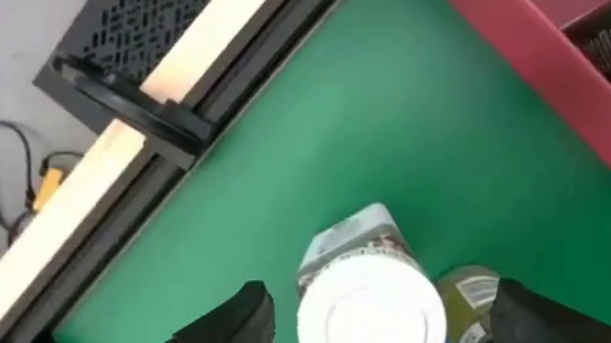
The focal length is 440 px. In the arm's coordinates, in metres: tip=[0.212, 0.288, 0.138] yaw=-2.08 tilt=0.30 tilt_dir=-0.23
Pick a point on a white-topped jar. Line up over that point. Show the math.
White-topped jar: at (369, 317)
Spot straight below the gripper: (381, 283)
Gap right in the image ≈ -0.003 m
Gap up in the image ≈ -0.011 m
Image right, in the arm's axes = (cos(yaw), sin(yaw)) = (cos(-2.08), sin(-2.08)) = (-0.487, -0.873)
Image up, in the arm's axes = (-sin(yaw), cos(yaw)) = (0.873, -0.487)
Move = gap right · image right + gap up · image up = -0.003 · (-0.487, -0.873) + (-0.011) · (0.873, -0.487) = (-0.008, 0.008) m
New position = tip + move = (0.212, 0.288) + (-0.008, 0.008) = (0.204, 0.296) m
Distance to move = √((-0.008)² + 0.008²) = 0.011 m
Already lined up (within 0.02 m)? 0.011 < 0.02, so yes
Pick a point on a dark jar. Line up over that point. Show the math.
Dark jar: at (466, 305)
Spot straight below the gripper: (381, 283)
Gap right in the image ≈ 0.037 m
Gap up in the image ≈ -0.019 m
Image right, in the arm's axes = (cos(yaw), sin(yaw)) = (cos(-2.08), sin(-2.08)) = (-0.487, -0.873)
Image up, in the arm's axes = (-sin(yaw), cos(yaw)) = (0.873, -0.487)
Move = gap right · image right + gap up · image up = 0.037 · (-0.487, -0.873) + (-0.019) · (0.873, -0.487) = (-0.035, -0.023) m
New position = tip + move = (0.212, 0.288) + (-0.035, -0.023) = (0.177, 0.265) m
Distance to move = √((-0.035)² + (-0.023)²) = 0.042 m
Already lined up (within 0.02 m)? 0.042 ≥ 0.02, so no
